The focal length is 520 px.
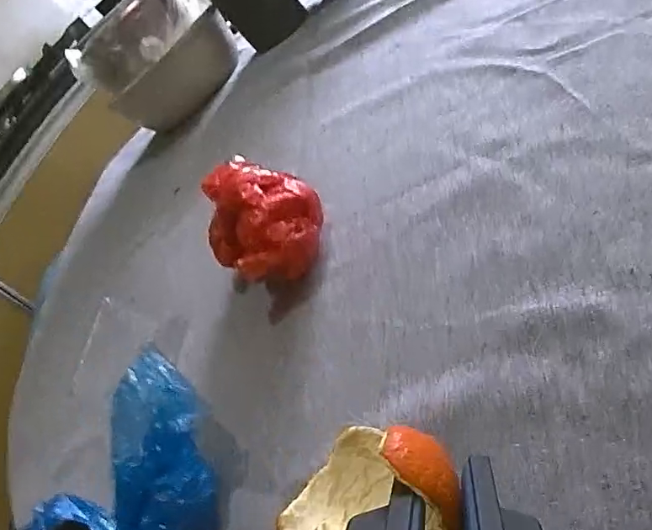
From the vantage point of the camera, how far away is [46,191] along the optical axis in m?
0.716

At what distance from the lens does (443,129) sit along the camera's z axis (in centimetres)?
24.7

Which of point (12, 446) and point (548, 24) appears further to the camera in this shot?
point (12, 446)

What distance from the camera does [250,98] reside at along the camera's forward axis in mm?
472

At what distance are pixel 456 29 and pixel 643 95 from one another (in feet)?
0.536

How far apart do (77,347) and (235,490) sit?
0.272 m

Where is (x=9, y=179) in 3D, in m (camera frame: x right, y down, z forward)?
(-0.483, -0.141, 0.671)

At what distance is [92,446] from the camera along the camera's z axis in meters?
0.298

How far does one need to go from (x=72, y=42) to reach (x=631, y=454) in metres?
1.211

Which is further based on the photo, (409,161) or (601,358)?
(409,161)

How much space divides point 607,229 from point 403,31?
0.263m

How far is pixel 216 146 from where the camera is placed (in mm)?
445

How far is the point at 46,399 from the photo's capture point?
1.296 ft

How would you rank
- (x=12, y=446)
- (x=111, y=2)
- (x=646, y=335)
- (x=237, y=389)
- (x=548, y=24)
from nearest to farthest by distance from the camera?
(x=646, y=335)
(x=237, y=389)
(x=548, y=24)
(x=12, y=446)
(x=111, y=2)

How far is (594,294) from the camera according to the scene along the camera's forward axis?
145 millimetres

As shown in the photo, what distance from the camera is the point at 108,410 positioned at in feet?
1.007

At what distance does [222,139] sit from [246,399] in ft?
0.944

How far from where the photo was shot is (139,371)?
20.0 cm

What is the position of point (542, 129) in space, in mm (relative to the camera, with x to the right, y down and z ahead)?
(90, -61, 204)

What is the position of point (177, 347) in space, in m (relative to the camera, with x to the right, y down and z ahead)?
(-0.087, 0.045, 0.288)

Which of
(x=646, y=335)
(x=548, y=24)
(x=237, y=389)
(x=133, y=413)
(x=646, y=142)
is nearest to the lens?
(x=646, y=335)

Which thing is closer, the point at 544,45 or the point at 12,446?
the point at 544,45

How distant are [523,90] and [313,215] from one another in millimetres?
118
